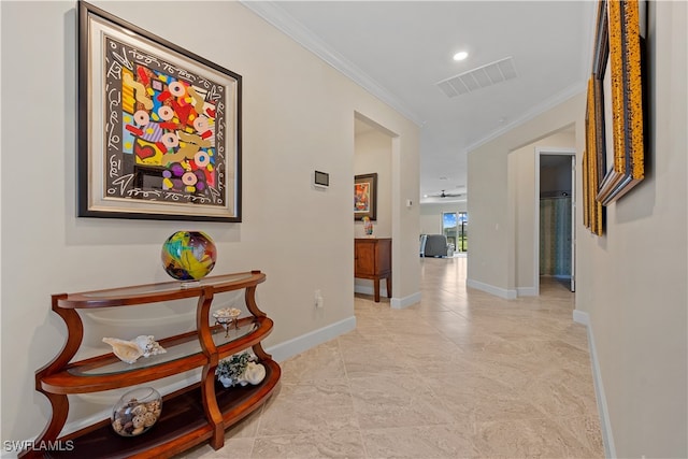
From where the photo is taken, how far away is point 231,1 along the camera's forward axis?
194 cm

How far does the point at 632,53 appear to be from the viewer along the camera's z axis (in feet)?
2.57

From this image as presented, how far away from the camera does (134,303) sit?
122 centimetres

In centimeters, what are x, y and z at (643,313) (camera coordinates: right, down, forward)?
(85, 24, 85)

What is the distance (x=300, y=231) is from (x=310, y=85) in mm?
1221

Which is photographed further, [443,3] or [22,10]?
[443,3]

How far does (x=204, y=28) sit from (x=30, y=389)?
1.97 meters

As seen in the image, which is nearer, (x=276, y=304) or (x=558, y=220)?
(x=276, y=304)

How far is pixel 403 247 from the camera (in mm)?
3871

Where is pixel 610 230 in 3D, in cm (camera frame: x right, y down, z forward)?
(139, 1, 158)

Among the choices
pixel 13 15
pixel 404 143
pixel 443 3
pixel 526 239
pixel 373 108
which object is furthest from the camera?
pixel 526 239

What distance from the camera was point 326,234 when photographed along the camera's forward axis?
267 cm

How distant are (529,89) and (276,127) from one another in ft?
9.28

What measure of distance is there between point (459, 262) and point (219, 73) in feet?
30.9

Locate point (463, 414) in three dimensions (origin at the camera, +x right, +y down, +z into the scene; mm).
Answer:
(636, 981, 1602)

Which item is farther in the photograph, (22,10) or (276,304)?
(276,304)

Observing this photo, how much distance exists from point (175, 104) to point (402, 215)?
2.82m

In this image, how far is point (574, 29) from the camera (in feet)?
7.54

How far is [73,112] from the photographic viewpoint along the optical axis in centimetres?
131

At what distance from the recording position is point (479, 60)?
2742mm

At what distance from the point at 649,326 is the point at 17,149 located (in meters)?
2.18

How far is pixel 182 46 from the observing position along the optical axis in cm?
169

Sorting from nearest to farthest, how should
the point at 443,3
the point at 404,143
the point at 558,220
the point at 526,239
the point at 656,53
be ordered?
1. the point at 656,53
2. the point at 443,3
3. the point at 404,143
4. the point at 526,239
5. the point at 558,220
